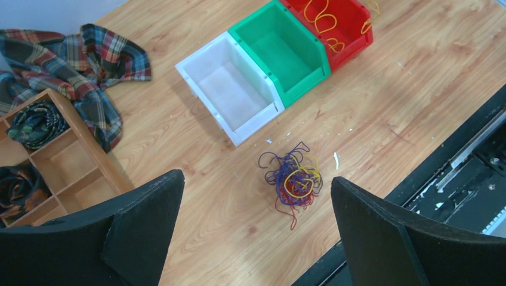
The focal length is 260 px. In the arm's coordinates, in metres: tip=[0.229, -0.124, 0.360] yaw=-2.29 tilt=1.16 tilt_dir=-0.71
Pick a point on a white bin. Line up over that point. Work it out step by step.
White bin: pixel (227, 80)
Spot straight below the gripper: (264, 208)
Gap right in the picture ≈ -0.080 m
Gap up in the picture ≈ 0.262 m
Picture right, in the arm's axes = (cos(yaw), sin(yaw)) = (cos(-2.29), sin(-2.29)) = (-0.659, -0.752)
Picture up, in the arm's axes = (-sin(yaw), cos(yaw)) = (0.752, -0.659)
Move = gap right · picture right + gap up · picture up = -0.080 · (-0.659, -0.752) + 0.262 · (0.752, -0.659) = (0.250, -0.112) m
Goal = tip + move = (0.229, -0.124) + (0.250, -0.112) = (0.479, -0.236) m
Length of the move = √(0.250² + (-0.112)²) = 0.274 m
Lined up before moving (within 0.02 m)? 0.274 ≥ 0.02, so no
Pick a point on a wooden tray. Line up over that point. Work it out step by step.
Wooden tray: pixel (85, 181)
Spot straight below the gripper: (264, 208)
Gap right in the picture ≈ -0.317 m
Gap up in the picture ≈ 0.037 m
Picture right, in the arm's axes = (cos(yaw), sin(yaw)) = (cos(-2.29), sin(-2.29)) = (-0.659, -0.752)
Picture up, in the arm's axes = (-sin(yaw), cos(yaw)) = (0.752, -0.659)
Move = gap right · picture right + gap up · picture up = -0.317 · (-0.659, -0.752) + 0.037 · (0.752, -0.659) = (0.237, 0.214) m
Goal = tip + move = (0.229, -0.124) + (0.237, 0.214) = (0.466, 0.090) m
Length of the move = √(0.237² + 0.214²) = 0.319 m
Lined up before moving (within 0.02 m)? 0.319 ≥ 0.02, so no
